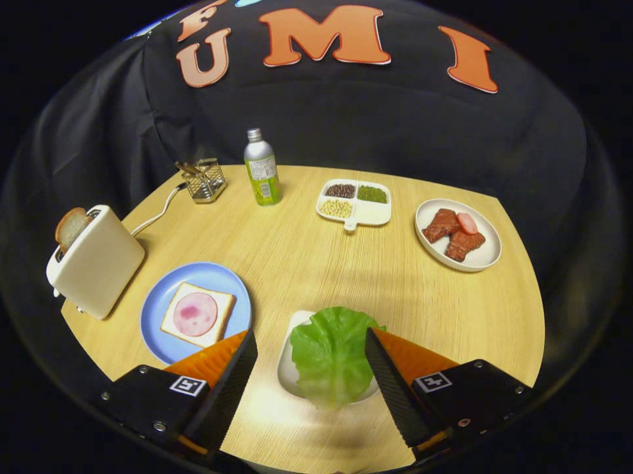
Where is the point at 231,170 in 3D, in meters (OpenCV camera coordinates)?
(-0.284, -0.263, 0.662)

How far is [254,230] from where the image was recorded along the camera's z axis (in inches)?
17.13

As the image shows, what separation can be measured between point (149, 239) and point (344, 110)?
0.668 meters

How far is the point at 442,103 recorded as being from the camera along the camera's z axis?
0.394 meters

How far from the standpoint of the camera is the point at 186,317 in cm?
25.7

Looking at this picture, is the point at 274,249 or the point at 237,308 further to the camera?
the point at 274,249

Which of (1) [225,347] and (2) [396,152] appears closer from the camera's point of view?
(1) [225,347]

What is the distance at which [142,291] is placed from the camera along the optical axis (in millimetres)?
321

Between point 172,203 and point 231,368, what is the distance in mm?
638

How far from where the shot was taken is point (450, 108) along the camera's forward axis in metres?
0.397

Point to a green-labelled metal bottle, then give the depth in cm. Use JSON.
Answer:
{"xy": [262, 168], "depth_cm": 40.9}

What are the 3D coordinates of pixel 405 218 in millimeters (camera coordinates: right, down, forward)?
(187, -46, 426)

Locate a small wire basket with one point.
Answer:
(204,179)

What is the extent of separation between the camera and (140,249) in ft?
1.199

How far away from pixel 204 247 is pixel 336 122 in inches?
20.97

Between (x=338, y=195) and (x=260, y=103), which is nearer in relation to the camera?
(x=338, y=195)

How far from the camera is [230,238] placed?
42.2 cm

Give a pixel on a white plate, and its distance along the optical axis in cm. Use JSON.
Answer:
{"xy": [485, 257], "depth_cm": 32.4}

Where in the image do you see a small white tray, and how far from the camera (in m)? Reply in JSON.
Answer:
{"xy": [286, 368], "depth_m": 0.225}

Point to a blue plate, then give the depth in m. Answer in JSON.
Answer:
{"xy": [160, 310], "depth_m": 0.277}

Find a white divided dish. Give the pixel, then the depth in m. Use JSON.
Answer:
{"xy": [374, 212], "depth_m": 0.429}

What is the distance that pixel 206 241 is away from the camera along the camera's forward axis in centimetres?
42.0

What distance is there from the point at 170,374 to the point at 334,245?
347 millimetres
